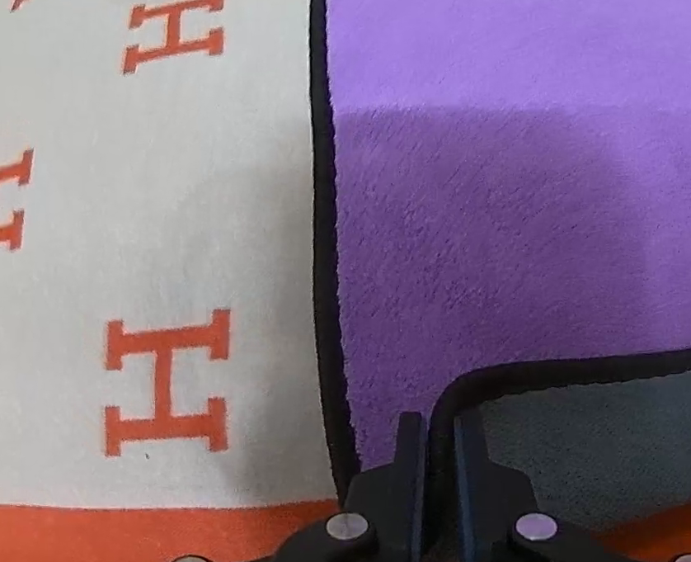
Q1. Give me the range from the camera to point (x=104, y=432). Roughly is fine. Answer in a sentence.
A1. The depth at point (x=104, y=432) is 153 millimetres.

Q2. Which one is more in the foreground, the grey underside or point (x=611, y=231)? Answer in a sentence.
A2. The grey underside and point (x=611, y=231) differ in depth, and the closer of them is the grey underside.

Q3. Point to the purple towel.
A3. (x=563, y=137)

